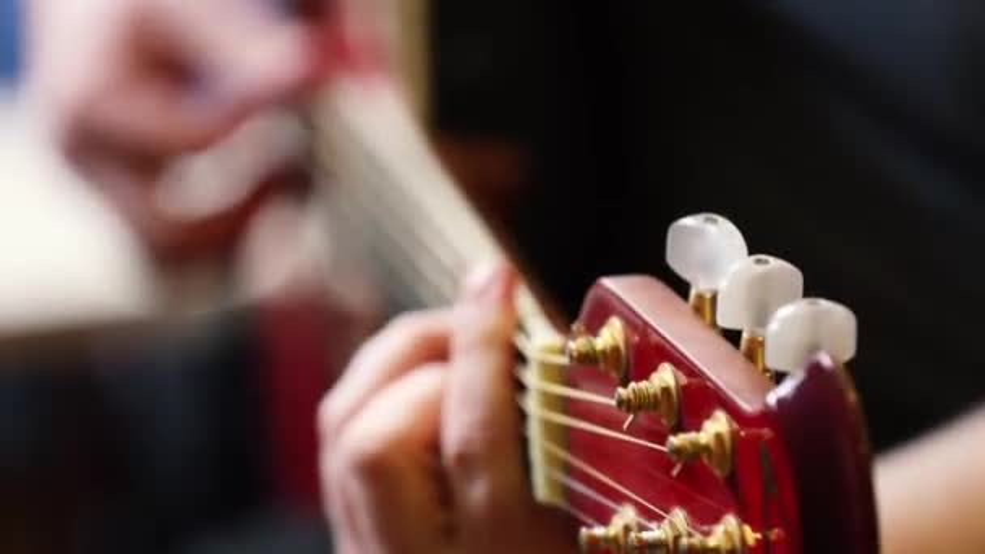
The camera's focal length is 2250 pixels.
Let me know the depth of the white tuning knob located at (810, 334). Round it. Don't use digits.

Nineteen inches.

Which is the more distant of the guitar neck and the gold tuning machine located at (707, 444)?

The guitar neck.

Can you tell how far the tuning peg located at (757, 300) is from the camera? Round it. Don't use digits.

Twenty inches.

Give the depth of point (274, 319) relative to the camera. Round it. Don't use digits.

Forty-nine inches.

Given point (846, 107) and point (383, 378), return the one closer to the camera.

Point (383, 378).

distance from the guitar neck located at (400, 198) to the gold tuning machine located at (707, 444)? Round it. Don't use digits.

Nineteen inches.

